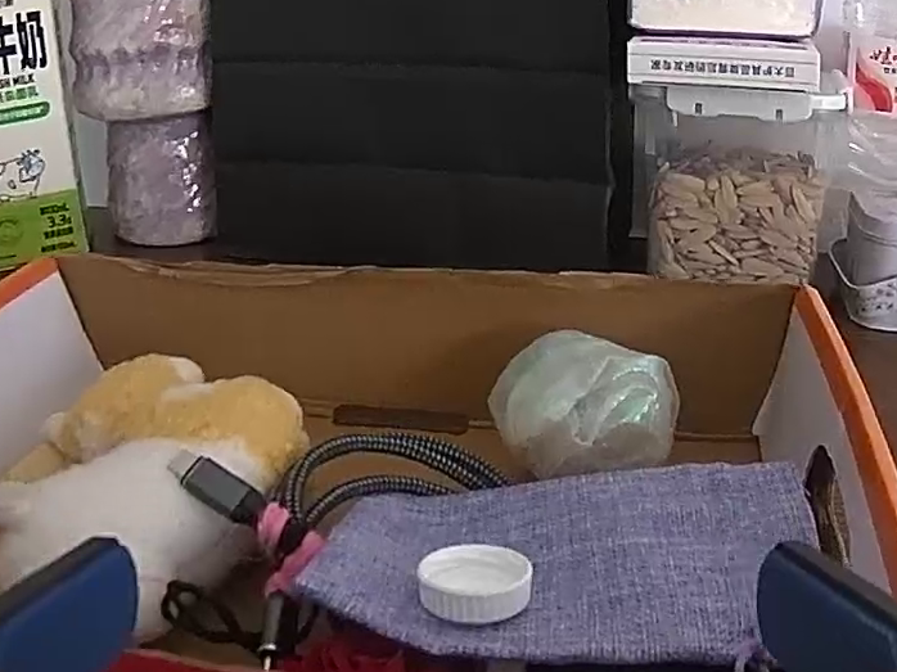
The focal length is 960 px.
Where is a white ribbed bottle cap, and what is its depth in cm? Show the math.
Position in the image: (476, 581)
Edge pixels: (417, 585), (532, 585)
Size in pixels = 532 - 417 = 115 px
True size ≈ 2.9 cm
Distance = focal length * true size / size in pixels = 960 * 2.9 / 115 = 24.2 cm
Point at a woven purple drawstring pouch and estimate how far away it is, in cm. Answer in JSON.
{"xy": [617, 553], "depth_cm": 25.4}
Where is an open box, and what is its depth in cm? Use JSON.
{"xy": [861, 411], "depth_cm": 25.4}
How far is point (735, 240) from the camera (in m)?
0.51
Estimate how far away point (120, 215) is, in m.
0.65
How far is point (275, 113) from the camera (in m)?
0.58
